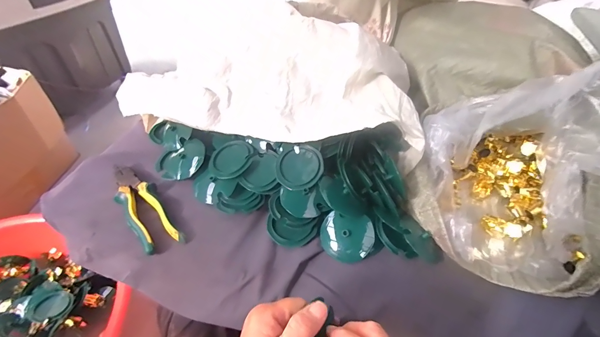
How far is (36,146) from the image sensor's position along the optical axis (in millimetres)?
963

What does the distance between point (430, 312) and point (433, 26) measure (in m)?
0.58

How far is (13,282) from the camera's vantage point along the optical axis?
74.4 cm

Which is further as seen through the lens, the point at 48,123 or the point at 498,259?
the point at 48,123

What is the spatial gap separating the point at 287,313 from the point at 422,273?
23.2 centimetres

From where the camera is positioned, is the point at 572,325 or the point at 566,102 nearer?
the point at 572,325

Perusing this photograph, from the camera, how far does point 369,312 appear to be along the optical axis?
369 millimetres

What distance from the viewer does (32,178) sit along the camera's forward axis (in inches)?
38.34

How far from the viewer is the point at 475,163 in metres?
0.55

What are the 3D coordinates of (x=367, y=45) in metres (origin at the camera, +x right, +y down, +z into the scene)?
(0.112, -0.203, 0.487)

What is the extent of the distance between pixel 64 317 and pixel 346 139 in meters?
0.73

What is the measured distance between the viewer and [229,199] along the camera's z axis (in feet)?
1.53

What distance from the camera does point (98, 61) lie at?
146.9 cm

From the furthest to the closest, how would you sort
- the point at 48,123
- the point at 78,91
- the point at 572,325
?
the point at 78,91, the point at 48,123, the point at 572,325

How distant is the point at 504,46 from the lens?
0.58 metres

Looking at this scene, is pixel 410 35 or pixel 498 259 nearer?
pixel 498 259

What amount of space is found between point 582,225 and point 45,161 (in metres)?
1.39

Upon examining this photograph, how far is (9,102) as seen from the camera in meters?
0.86

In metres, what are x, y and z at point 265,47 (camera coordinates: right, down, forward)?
(-0.060, -0.213, 0.516)

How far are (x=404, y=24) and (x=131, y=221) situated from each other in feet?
2.34

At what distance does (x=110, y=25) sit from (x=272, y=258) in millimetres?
1567

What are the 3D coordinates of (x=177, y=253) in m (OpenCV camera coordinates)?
(-0.175, 0.122, 0.422)

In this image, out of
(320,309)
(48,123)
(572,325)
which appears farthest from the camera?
(48,123)
